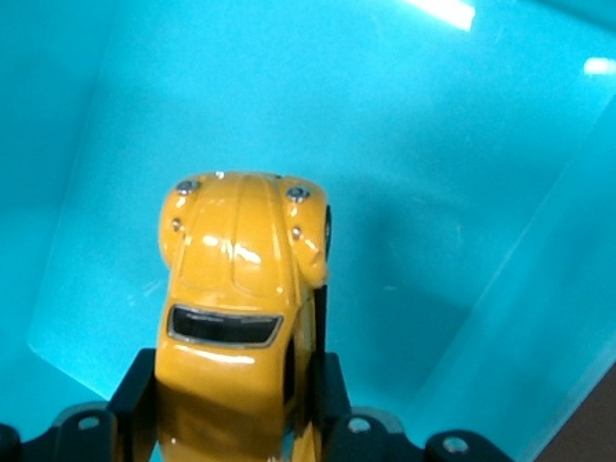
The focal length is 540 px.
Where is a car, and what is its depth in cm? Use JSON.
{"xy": [239, 316], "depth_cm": 13.6}
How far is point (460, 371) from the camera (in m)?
0.245
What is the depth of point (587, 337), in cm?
16.0
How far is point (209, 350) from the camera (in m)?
0.133
